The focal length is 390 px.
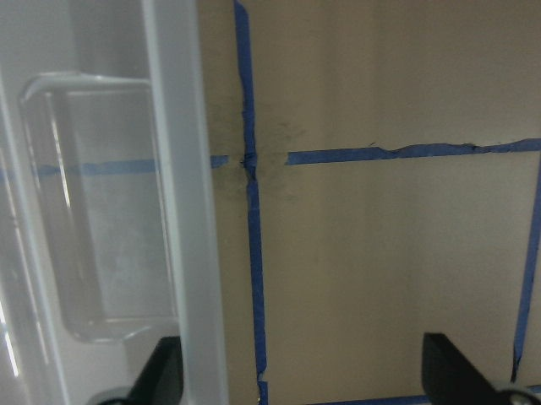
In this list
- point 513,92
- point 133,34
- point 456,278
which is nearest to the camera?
point 133,34

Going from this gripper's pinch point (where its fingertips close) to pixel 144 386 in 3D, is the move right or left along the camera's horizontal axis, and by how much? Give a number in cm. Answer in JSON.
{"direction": "left", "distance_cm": 4.8}

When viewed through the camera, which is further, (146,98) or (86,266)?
(86,266)

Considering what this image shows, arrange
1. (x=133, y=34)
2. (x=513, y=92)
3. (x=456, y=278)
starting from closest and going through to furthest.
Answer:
1. (x=133, y=34)
2. (x=513, y=92)
3. (x=456, y=278)

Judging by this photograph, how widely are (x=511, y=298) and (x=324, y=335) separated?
17.3 centimetres

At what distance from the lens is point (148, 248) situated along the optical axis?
1.051 ft

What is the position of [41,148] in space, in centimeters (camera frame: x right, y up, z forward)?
(-17.7, 3.9, 29.6)

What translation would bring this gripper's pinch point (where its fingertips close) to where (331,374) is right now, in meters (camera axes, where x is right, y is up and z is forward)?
(0.041, -0.102, 0.202)

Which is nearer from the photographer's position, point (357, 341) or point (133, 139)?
point (133, 139)

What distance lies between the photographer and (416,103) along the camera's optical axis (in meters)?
0.302

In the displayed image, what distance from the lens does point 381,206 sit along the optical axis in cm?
32.2

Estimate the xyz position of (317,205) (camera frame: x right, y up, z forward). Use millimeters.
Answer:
(34, -5, 319)

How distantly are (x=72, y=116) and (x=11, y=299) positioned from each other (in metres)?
0.164

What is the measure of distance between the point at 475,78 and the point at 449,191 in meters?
0.090

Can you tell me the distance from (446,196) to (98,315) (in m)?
0.310

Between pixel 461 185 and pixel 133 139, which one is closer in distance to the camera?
pixel 133 139

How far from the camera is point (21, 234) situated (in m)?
0.309

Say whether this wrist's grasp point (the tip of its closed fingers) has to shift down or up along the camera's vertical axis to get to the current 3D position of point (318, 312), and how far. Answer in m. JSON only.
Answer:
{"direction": "down", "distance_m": 0.040}

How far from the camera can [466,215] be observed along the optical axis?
12.90 inches

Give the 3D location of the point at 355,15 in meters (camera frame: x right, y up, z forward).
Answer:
(0.058, 0.134, 0.283)

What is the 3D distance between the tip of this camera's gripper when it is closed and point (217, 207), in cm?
17.4

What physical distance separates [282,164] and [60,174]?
17.2cm

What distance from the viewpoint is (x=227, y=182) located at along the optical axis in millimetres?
310

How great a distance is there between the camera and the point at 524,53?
29.6cm

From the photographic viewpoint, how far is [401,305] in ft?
1.138

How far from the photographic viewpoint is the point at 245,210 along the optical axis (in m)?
0.316

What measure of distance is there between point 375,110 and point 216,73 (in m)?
0.124
